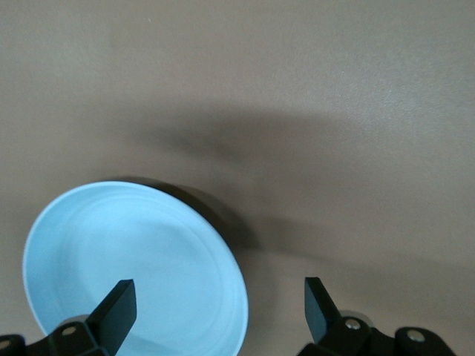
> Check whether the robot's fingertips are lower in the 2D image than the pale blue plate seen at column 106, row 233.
Yes.
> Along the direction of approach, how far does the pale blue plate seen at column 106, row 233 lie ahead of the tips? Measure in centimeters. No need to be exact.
About 9 centimeters.
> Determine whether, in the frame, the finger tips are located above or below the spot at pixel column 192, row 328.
Above.
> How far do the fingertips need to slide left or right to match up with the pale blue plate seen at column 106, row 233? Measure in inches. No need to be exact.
4 inches to the left.
